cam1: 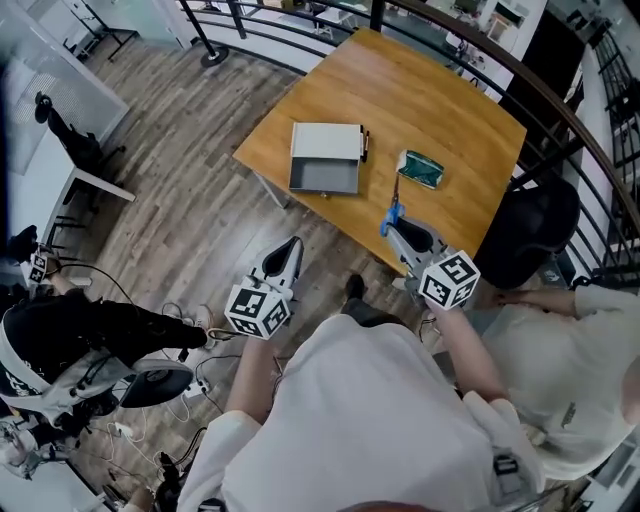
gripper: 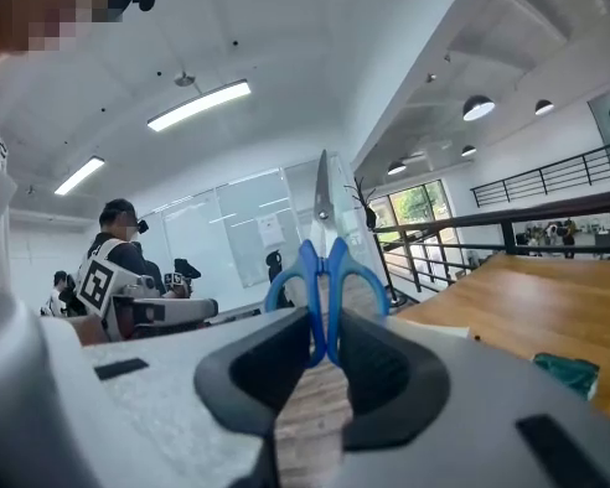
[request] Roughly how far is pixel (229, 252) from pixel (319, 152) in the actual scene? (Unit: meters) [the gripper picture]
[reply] 2.07 m
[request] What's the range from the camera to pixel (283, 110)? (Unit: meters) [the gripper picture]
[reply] 2.74 m
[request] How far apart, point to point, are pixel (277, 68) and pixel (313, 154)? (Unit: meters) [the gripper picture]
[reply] 1.41 m
